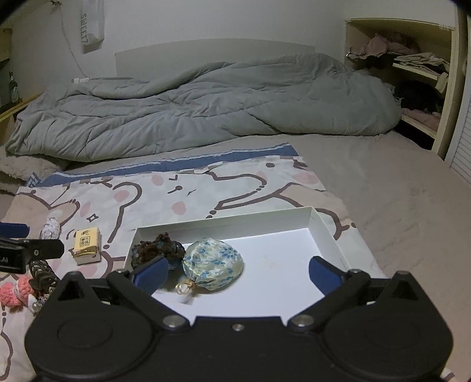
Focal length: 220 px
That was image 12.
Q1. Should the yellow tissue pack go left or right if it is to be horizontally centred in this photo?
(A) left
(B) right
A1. (B)

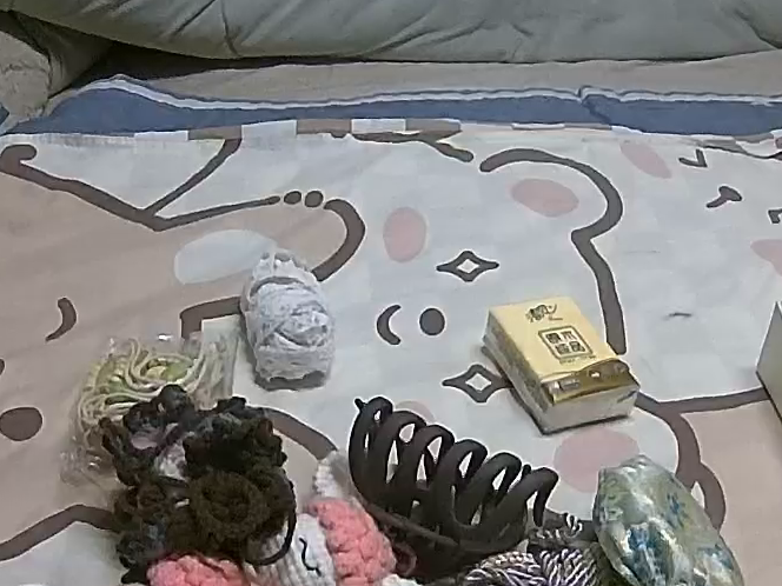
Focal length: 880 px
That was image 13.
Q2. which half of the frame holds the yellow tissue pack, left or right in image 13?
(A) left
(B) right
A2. (B)

